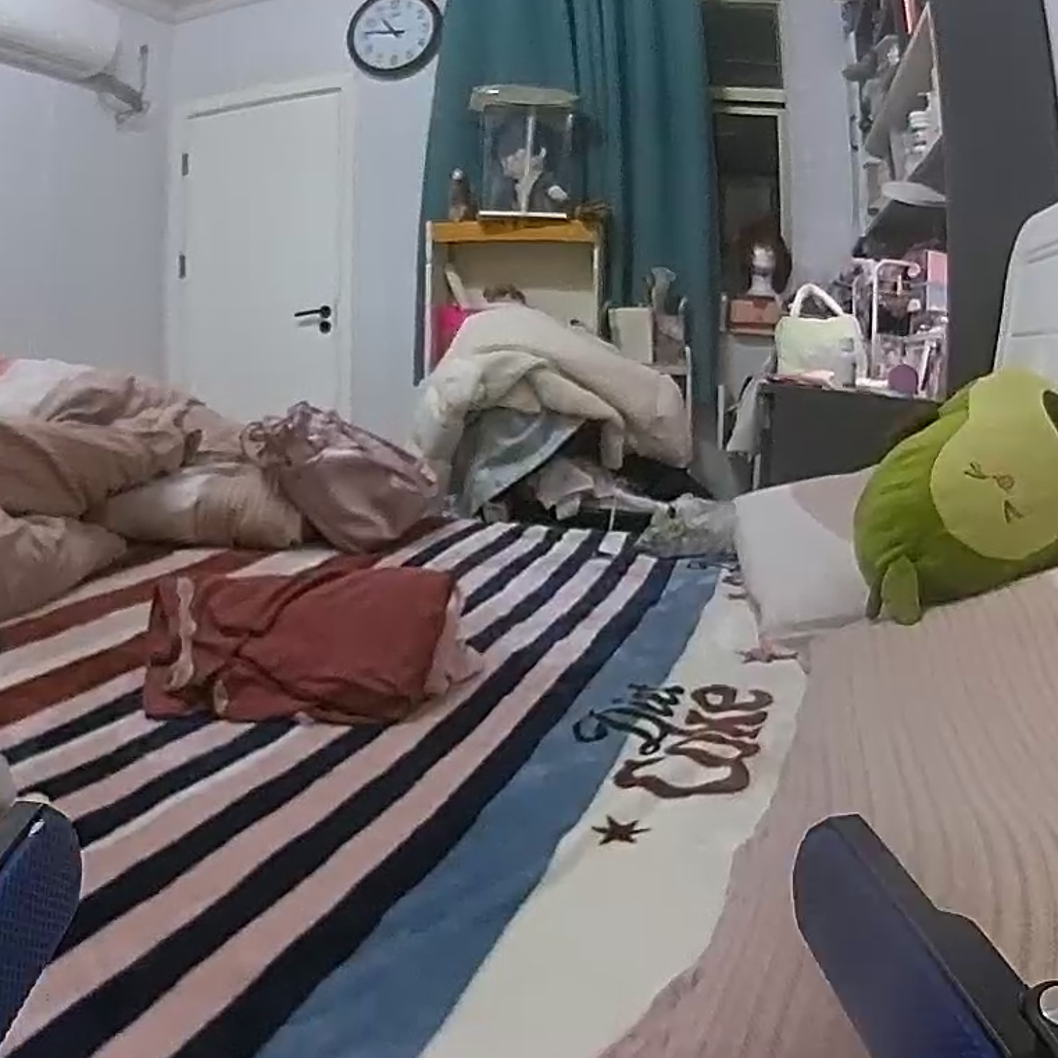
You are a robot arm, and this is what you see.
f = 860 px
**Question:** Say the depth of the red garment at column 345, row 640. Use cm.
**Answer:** 77.2 cm

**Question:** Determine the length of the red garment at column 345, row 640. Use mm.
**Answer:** 285 mm

